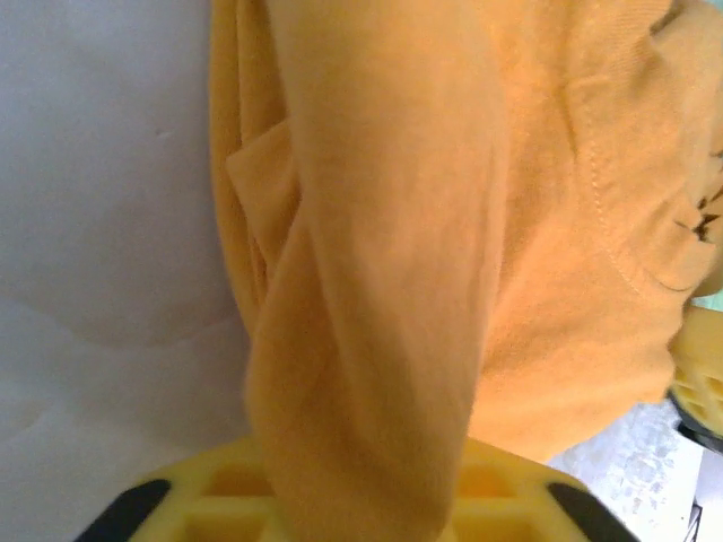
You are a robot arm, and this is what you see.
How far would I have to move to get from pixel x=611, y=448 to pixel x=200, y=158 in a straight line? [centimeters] approx. 31.4 centimeters
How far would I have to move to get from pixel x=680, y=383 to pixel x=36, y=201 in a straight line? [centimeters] approx. 24.8 centimeters
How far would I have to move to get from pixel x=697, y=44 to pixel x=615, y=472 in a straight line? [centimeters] approx. 26.7 centimeters
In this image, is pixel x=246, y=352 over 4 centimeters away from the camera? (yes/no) yes
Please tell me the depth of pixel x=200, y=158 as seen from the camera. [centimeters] approx. 8.3 centimeters
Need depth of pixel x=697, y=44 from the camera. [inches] approx. 6.4 inches
